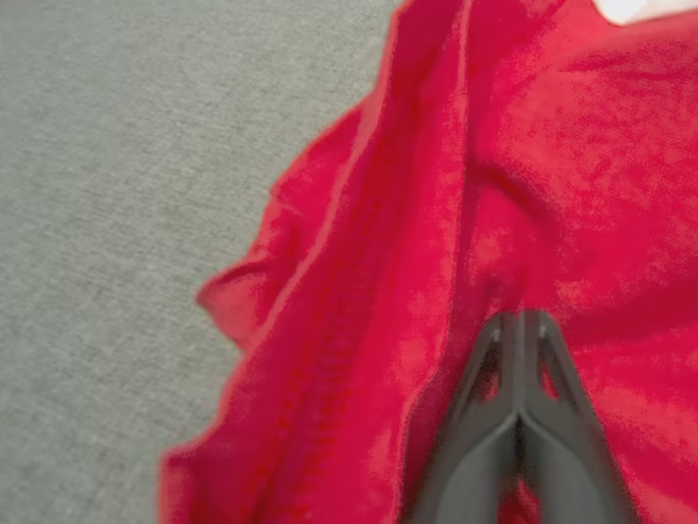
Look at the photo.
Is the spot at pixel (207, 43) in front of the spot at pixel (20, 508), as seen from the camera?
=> no
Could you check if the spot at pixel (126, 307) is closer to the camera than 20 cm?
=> yes
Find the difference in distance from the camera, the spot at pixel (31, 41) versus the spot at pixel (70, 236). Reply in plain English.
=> Looks like 9.5 cm.
